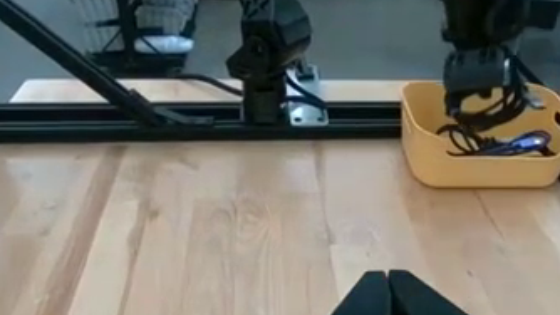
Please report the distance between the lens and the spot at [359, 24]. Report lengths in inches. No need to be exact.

139 in.

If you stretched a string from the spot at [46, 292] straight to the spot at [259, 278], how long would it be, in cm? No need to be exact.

19 cm.

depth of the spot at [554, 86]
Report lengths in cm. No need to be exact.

277 cm.

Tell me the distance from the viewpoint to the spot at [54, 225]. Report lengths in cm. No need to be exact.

57 cm.

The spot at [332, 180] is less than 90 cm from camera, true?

Yes.

